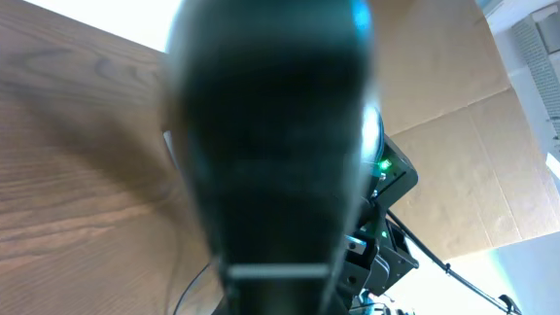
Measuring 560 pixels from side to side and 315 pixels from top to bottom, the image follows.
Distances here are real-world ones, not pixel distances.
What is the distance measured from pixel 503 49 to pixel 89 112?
351.9 centimetres

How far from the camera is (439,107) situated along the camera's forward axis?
876mm

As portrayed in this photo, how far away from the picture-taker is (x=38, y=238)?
352 millimetres

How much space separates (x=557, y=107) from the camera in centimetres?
269.0

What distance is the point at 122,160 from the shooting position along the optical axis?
1.684 ft

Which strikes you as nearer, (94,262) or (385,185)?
(385,185)

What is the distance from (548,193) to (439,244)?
306mm

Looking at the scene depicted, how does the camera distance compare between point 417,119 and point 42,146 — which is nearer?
point 42,146

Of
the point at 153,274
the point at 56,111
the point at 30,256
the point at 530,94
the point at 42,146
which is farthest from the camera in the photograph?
the point at 530,94

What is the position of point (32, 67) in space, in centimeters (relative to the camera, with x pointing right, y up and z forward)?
(-33.5, 12.2, 42.7)

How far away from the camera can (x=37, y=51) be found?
1.456 feet

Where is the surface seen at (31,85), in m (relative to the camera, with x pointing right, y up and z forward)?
(-0.328, 0.096, 0.416)

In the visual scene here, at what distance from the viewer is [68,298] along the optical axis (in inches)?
14.05

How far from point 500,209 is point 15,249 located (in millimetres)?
1032

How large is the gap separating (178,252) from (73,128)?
0.851ft

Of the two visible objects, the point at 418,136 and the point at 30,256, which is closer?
the point at 30,256

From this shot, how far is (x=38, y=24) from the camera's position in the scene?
0.462 metres

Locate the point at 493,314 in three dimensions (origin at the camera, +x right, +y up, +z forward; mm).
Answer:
(229, -169, 333)

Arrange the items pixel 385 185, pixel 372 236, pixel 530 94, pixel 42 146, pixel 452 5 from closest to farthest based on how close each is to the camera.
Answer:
pixel 372 236 < pixel 385 185 < pixel 42 146 < pixel 452 5 < pixel 530 94

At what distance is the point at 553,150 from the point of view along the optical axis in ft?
9.486

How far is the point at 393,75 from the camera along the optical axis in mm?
905

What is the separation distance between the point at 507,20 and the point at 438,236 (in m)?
2.502

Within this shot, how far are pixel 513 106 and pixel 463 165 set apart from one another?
19.9 centimetres
